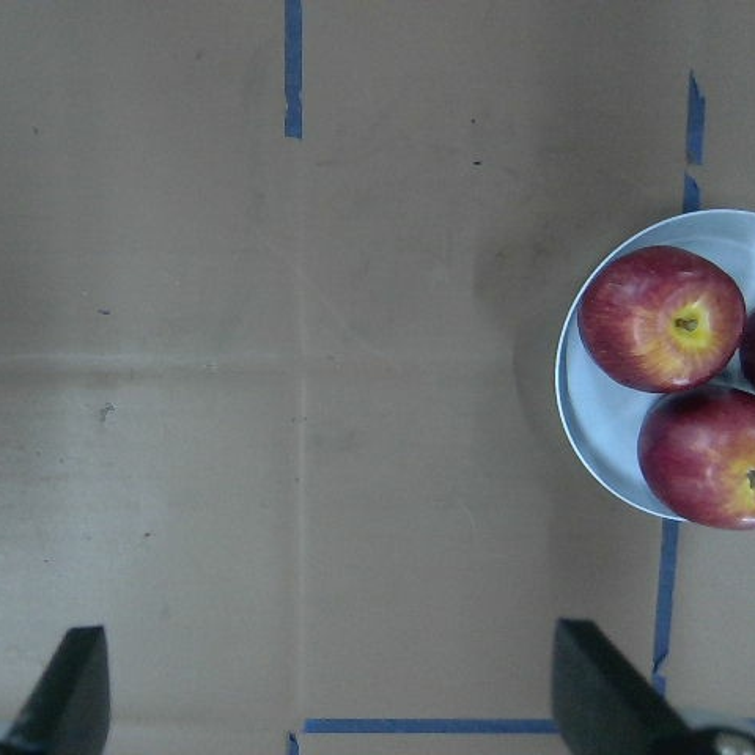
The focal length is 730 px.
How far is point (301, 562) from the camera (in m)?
0.460
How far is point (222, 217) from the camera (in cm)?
43.3
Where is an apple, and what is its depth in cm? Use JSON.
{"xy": [662, 313], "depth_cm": 37.0}
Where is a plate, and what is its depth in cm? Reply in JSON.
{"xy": [603, 412], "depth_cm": 44.1}
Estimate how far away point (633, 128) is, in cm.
42.6
